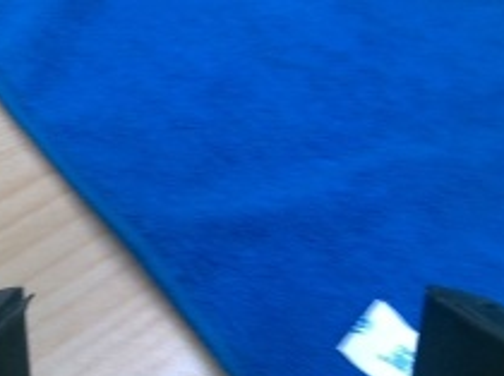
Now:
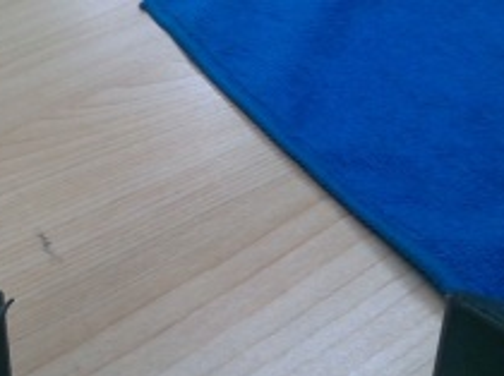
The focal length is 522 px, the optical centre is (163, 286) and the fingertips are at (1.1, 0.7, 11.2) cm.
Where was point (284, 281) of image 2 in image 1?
out of view
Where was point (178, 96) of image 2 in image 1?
out of view
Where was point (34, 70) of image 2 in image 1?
out of view
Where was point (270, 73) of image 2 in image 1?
[14, 37]
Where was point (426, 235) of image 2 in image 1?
[135, 211]
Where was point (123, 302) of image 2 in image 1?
out of view
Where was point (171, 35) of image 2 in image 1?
out of view
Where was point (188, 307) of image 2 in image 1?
out of view
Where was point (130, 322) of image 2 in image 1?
out of view
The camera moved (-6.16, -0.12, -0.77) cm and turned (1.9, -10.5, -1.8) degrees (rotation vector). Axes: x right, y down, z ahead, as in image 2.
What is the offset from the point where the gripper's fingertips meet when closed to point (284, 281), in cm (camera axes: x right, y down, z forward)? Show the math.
Match in image 1: out of view, so can't triangulate
Depth ≈ 16.6 cm
Right of the camera = (x - centre x) * depth / focal length = (284 - 163) * 16.6 / 522 = 3.8 cm
Down from the camera = (y - centre y) * depth / focal length = (281 - 286) * 16.6 / 522 = -0.2 cm
From the fingertips = (right, down, depth) - fingertips = (3.8, -0.2, 16.6) - (1.1, 0.7, 11.2) = (2.7, -0.9, 5.4) cm
Between the fingers? no
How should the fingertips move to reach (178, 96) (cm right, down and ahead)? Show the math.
Match in image 1: out of view, so can't triangulate
Depth ≈ 22.0 cm
Right of the camera = (x - centre x) * depth / focal length = (178 - 163) * 22.0 / 522 = 0.6 cm
Down from the camera = (y - centre y) * depth / focal length = (96 - 286) * 22.0 / 522 = -8.0 cm
From the fingertips = (right, down, depth) - fingertips = (0.6, -8.0, 22.0) - (1.1, 0.7, 11.2) = (-0.5, -8.7, 10.8) cm
Between the fingers? no
